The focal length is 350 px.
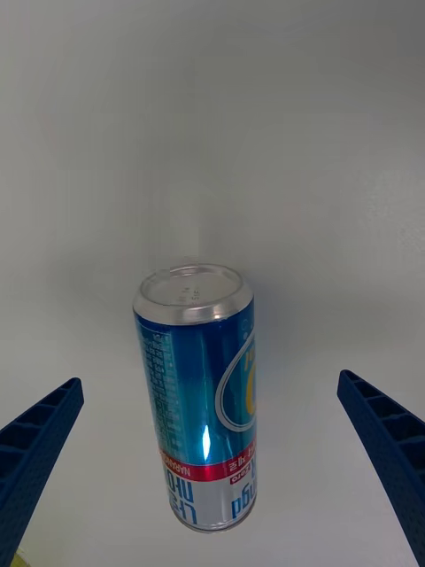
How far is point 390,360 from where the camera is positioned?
0.546 ft

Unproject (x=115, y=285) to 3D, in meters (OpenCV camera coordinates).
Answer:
(-0.051, 0.000, 0.193)

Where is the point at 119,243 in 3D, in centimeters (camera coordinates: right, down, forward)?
(-4.6, -2.2, 18.1)

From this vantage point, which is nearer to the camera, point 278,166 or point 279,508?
point 278,166

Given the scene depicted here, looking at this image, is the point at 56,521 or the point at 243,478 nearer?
the point at 243,478

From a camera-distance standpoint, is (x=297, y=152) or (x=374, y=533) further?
(x=374, y=533)

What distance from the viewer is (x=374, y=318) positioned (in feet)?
0.524

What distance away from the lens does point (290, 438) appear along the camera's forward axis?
0.204 metres

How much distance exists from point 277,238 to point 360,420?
3.17 inches

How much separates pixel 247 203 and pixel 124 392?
148 millimetres

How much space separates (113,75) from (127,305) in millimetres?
112

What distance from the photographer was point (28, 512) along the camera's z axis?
0.309 ft

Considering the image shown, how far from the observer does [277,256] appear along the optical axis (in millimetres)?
160

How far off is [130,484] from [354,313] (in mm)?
221

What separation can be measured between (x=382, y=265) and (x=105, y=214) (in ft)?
0.435

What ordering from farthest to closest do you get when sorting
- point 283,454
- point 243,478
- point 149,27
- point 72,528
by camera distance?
1. point 72,528
2. point 283,454
3. point 243,478
4. point 149,27

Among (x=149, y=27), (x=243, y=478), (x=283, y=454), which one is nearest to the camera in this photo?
(x=149, y=27)

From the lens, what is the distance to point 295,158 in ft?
0.463

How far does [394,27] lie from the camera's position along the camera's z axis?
0.380ft

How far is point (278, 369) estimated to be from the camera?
0.186 meters

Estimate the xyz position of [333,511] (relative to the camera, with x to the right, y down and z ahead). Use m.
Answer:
(0.080, 0.145, 0.221)

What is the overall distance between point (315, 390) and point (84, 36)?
0.198 m

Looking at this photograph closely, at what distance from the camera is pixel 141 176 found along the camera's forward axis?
16.3 centimetres
